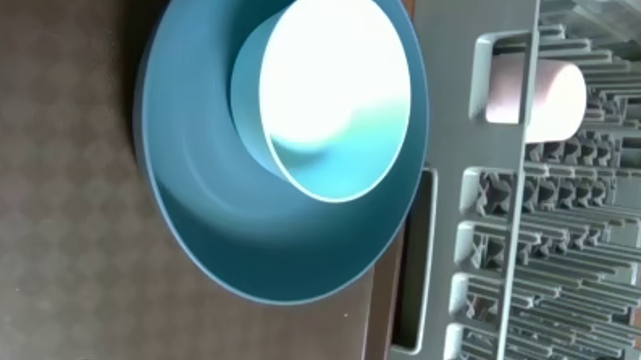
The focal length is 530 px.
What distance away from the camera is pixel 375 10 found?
1.029 ft

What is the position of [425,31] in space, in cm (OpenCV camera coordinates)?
(8.2, -11.5, 40.8)

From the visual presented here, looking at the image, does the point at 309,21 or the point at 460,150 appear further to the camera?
the point at 460,150

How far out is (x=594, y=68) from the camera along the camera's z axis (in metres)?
0.56

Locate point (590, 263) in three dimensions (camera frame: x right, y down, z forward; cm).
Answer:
(31.1, 9.7, 58.7)

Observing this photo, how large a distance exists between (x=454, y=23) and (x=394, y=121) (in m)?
0.11

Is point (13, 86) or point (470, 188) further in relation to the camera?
point (470, 188)

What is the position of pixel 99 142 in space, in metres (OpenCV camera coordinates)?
(-0.109, -0.018, 0.263)

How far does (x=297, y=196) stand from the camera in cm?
34.8

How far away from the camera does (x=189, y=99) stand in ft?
0.95

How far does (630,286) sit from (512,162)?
1.399 feet

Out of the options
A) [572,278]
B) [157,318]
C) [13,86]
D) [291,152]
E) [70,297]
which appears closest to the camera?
[13,86]

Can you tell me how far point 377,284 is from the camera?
0.41 metres

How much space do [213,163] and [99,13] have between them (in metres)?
0.10

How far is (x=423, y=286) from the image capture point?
406 mm

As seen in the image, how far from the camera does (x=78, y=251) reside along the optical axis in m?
0.26

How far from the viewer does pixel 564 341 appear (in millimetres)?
490

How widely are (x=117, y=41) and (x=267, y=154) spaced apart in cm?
9.2

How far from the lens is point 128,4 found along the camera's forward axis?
0.874 feet

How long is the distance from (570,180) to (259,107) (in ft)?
1.52

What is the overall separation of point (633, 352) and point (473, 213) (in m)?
0.49

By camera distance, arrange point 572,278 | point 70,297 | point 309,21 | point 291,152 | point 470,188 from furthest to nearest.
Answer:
point 572,278 → point 470,188 → point 291,152 → point 309,21 → point 70,297

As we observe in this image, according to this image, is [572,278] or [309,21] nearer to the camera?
[309,21]
